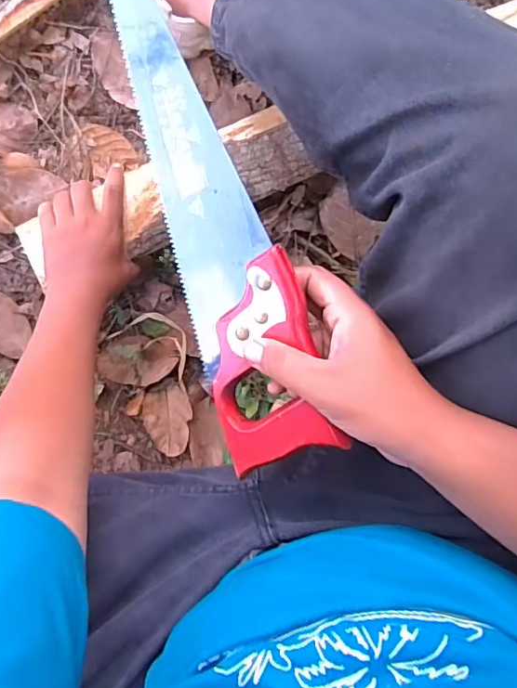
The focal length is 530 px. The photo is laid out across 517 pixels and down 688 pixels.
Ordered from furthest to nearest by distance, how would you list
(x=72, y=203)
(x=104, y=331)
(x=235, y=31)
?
(x=104, y=331) > (x=72, y=203) > (x=235, y=31)

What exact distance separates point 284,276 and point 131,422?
460mm

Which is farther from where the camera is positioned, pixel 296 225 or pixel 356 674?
pixel 296 225

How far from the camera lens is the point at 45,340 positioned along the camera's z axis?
473 mm

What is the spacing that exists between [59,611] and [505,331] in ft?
0.96

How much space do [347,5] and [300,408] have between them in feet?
0.97

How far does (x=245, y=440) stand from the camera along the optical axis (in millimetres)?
390

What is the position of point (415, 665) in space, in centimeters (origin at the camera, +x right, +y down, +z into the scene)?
(7.4, 15.1, 29.9)

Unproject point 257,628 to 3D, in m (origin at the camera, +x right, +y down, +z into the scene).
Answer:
(-0.003, 0.161, 0.349)

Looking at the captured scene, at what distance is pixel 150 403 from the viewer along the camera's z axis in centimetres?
72.9

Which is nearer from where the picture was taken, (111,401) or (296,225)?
(296,225)

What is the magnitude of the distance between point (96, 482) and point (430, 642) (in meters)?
0.30

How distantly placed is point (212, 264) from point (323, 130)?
0.435 ft

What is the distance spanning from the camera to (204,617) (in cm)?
38.7

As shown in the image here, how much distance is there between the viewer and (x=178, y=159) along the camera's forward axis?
0.37 m

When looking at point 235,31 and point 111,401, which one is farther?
point 111,401

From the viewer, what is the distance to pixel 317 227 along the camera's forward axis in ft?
2.11

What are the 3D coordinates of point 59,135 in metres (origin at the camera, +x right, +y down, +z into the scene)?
(-0.249, -0.261, 0.614)

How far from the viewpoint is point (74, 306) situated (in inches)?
19.73

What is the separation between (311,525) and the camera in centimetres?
41.1

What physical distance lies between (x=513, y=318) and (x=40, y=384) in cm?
34.3

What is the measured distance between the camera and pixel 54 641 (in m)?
0.30

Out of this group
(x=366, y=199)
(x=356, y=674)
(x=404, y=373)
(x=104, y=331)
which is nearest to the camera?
(x=356, y=674)
